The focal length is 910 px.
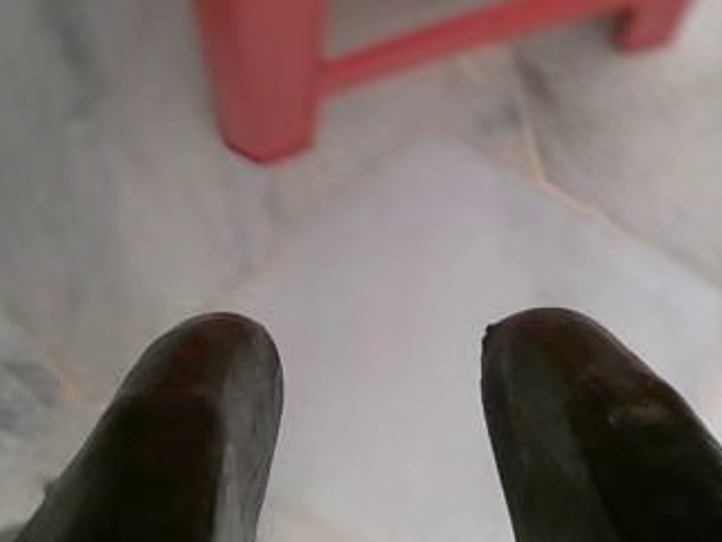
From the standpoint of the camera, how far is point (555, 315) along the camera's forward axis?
9.5 centimetres

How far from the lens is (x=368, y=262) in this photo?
64.6cm

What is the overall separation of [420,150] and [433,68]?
61mm

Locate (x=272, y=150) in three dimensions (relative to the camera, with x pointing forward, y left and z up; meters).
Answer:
(0.621, 0.062, 0.084)

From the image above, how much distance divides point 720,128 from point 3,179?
1.726 ft

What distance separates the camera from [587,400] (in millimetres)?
75

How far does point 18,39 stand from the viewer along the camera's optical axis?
65.2 cm

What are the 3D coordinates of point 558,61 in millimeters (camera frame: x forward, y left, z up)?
(655, -143, 153)

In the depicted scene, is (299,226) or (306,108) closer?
(306,108)

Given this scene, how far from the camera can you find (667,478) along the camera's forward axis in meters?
0.065

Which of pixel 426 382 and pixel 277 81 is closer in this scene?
pixel 277 81

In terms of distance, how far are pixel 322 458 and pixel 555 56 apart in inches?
13.28

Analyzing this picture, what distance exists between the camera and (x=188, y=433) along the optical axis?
6.8 centimetres

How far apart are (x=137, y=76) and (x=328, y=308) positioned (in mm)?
220

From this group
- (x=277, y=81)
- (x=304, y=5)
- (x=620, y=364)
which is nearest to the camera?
(x=620, y=364)

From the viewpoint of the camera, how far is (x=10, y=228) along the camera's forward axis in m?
0.644

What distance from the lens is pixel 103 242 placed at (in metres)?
0.644

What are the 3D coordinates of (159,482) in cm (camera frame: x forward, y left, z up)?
(6.4, 1.5, -1.5)

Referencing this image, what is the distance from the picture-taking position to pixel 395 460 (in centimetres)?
64.0

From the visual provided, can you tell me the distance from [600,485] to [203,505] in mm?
29

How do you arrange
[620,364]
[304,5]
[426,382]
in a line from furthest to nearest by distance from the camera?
[426,382]
[304,5]
[620,364]

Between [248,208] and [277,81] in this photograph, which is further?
[248,208]
